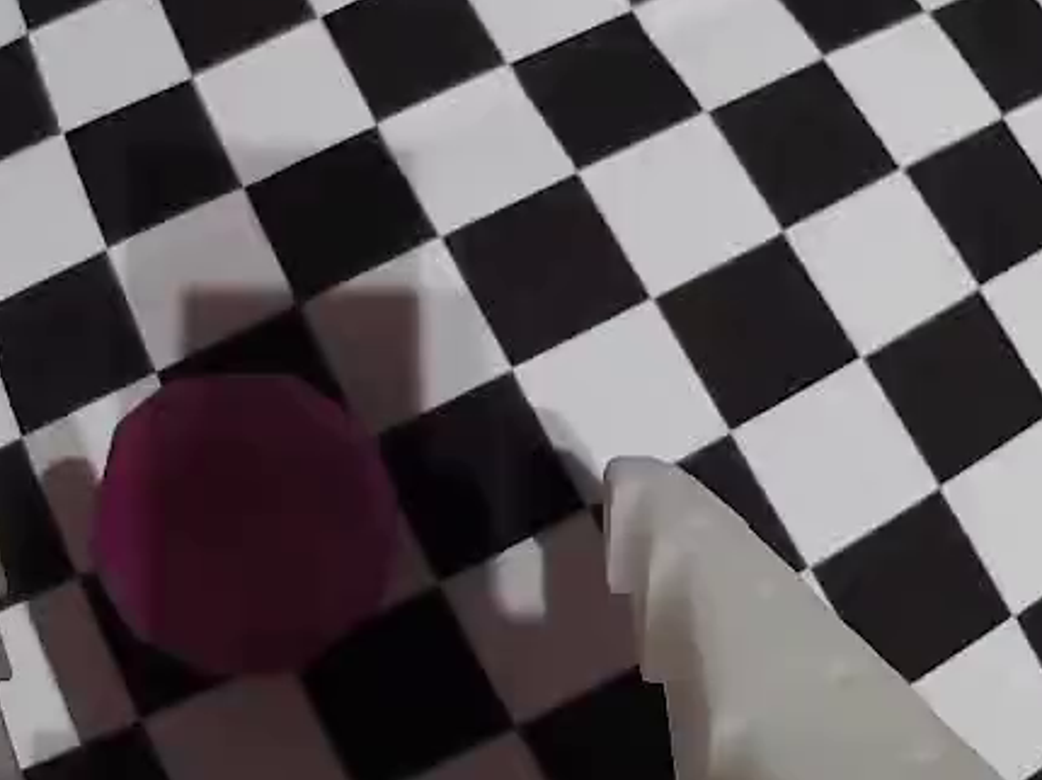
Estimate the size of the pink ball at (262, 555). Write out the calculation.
Physical size ≈ 3.4 cm
Opposite edges: (160, 385), (321, 652)
Apparent size = √((321 - 160)² + (652 - 385)²) = 312 px
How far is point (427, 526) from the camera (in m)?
0.160
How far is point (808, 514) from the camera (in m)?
0.159
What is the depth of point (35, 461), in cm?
16.3
